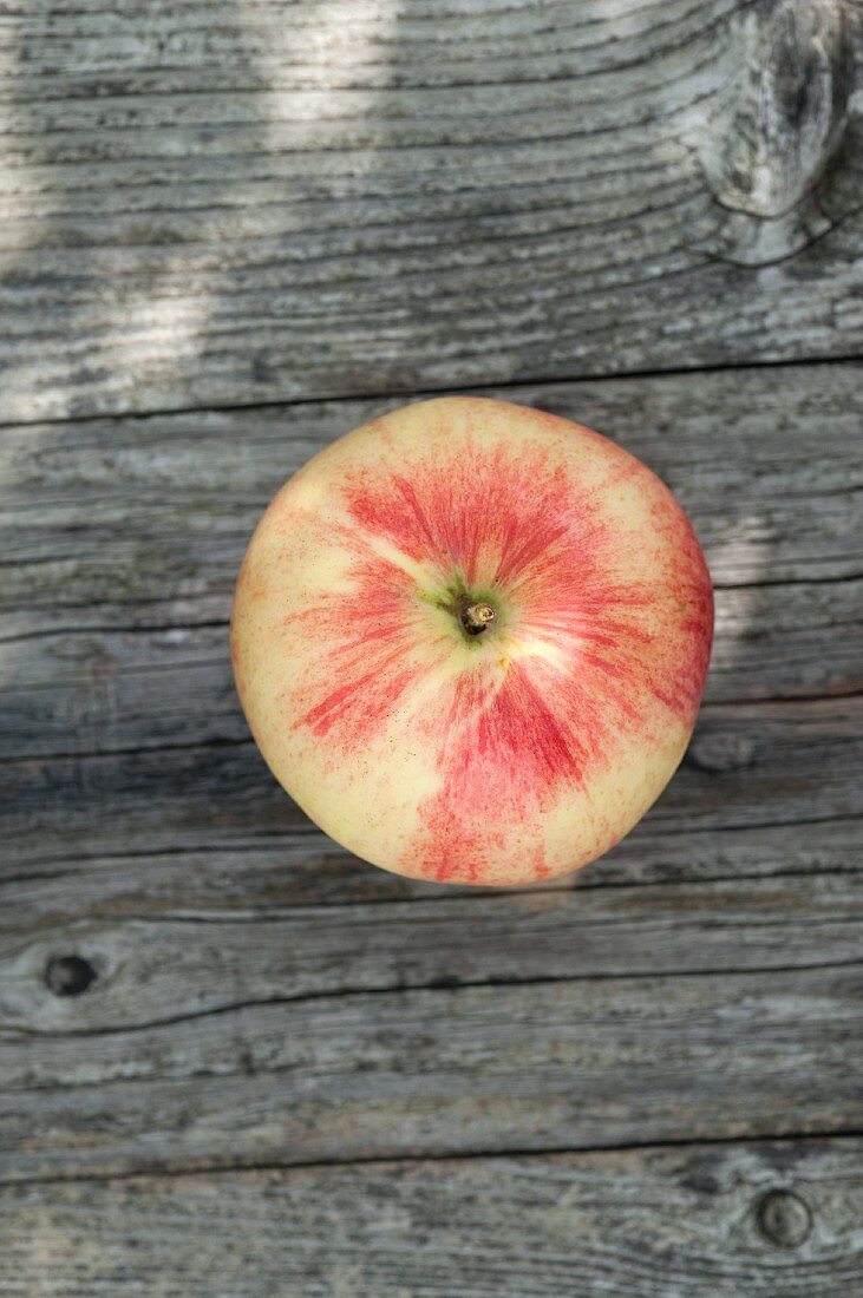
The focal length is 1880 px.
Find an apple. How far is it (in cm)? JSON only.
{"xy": [472, 638], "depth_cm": 29.1}
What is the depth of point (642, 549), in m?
0.30
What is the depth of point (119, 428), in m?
0.36
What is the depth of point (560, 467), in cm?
29.8
